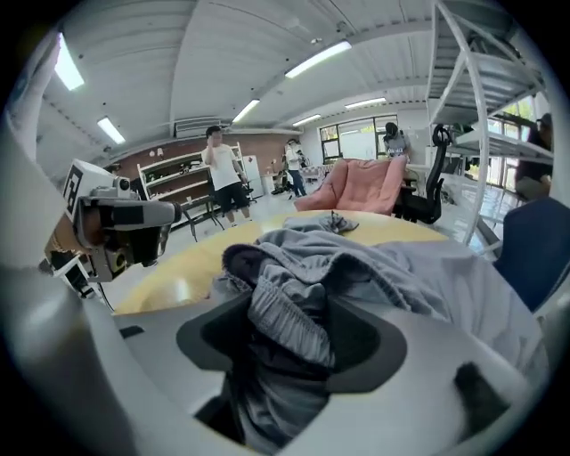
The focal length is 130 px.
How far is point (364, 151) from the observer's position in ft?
14.81

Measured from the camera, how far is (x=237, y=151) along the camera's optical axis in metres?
4.08

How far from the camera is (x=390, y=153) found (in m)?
1.67

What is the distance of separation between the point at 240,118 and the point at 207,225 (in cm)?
305.6

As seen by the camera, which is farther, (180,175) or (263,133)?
(263,133)

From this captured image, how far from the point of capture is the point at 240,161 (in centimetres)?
416.7

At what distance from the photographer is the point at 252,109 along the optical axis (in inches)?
127.52

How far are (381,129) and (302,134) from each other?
3.39 meters

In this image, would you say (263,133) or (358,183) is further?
(263,133)

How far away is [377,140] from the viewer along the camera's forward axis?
408.7 centimetres

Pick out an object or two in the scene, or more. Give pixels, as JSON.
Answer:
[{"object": "ribbed band", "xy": [294, 313]}]

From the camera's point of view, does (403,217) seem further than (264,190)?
No

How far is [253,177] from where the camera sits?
463.5 centimetres

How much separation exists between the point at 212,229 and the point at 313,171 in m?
2.63

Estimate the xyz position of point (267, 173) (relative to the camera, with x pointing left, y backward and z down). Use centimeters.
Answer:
(85.0, -526.1, -230.9)

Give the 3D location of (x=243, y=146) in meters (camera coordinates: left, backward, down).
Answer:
(1.681, -4.457, -3.116)

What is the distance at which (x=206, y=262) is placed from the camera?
235mm

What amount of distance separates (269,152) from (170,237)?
4.68 meters
